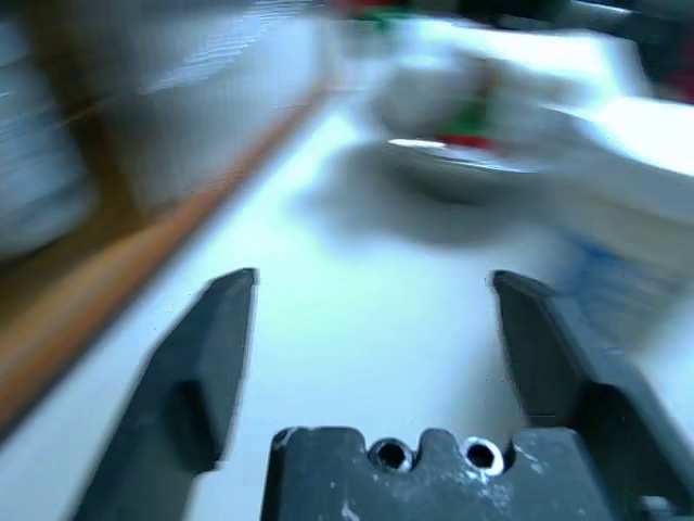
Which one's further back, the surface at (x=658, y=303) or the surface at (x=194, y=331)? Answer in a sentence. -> Of the surface at (x=658, y=303) and the surface at (x=194, y=331), the one with the larger depth is the surface at (x=658, y=303).
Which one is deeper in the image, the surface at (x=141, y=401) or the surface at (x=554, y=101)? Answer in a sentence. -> Checking the surface at (x=554, y=101) against the surface at (x=141, y=401), the farther from the camera turns out to be the surface at (x=554, y=101).
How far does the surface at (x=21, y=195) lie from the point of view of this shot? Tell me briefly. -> The depth of the surface at (x=21, y=195) is 18.5 cm.
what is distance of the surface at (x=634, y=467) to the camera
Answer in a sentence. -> The camera sees the surface at (x=634, y=467) at a depth of 6.5 cm.
